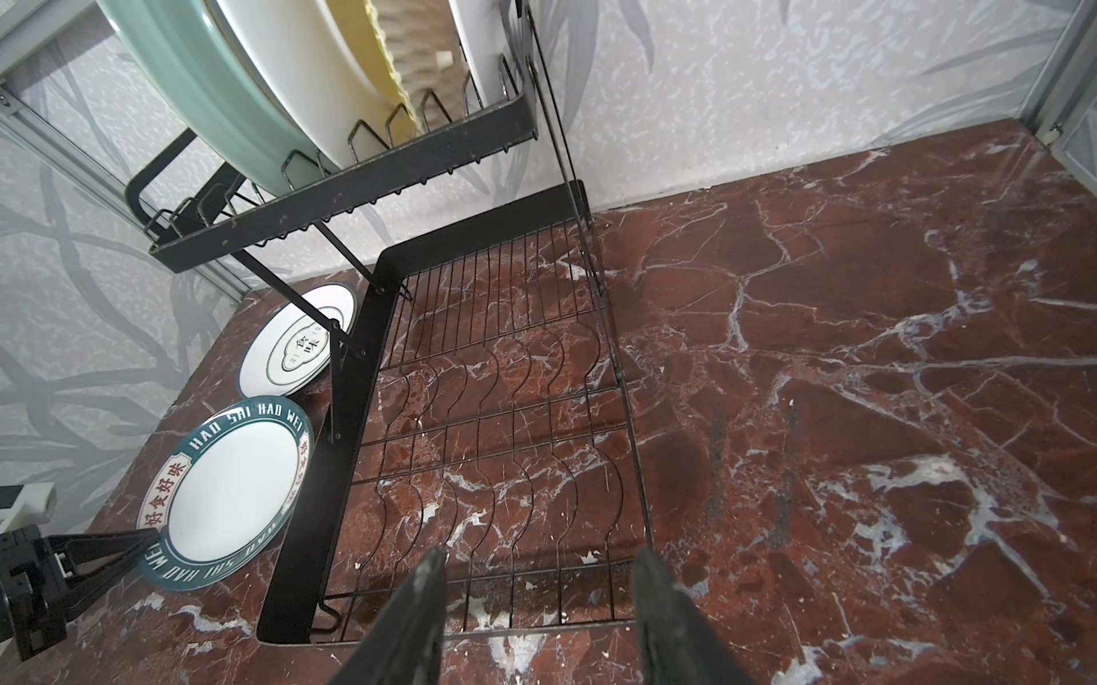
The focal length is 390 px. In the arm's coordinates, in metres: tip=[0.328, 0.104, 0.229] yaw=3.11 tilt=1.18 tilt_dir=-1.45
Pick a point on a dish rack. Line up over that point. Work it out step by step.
Dish rack: at (477, 455)
Going straight down, the gripper lands at: (655, 640)
Gap right in the image: about -0.145 m
Gap up in the image: about 0.141 m
Image right, in the arm's axes = (cos(yaw), sin(yaw)) = (cos(3.11), sin(3.11)) = (-1.000, 0.032)
Image up, in the arm's axes = (-sin(yaw), cos(yaw)) = (-0.032, -1.000)
Move = gap right * image right + gap up * image up = -0.145 * (-1.000, 0.032) + 0.141 * (-0.032, -1.000) = (0.140, -0.146) m
Target = tip + move = (0.328, 0.104) + (0.140, -0.146) = (0.468, -0.042) m
Length of the move = sqrt(0.140^2 + (-0.146)^2) = 0.202 m
Lined up already (within 0.02 m)? 0.202 >= 0.02, so no
